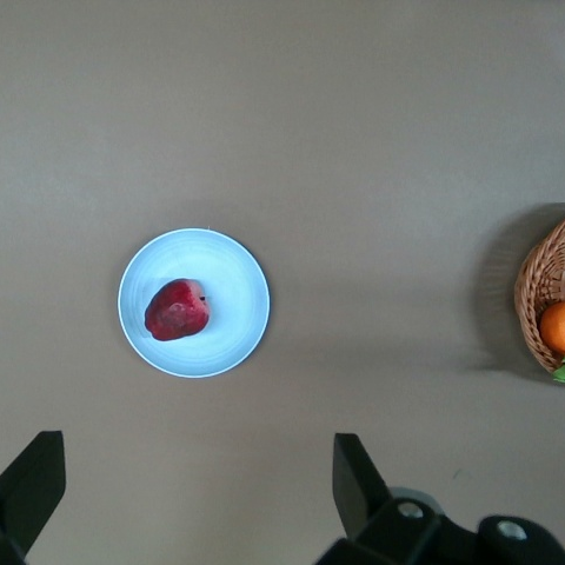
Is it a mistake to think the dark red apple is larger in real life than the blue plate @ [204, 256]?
yes
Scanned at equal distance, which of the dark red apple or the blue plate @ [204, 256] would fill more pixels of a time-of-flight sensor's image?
the blue plate
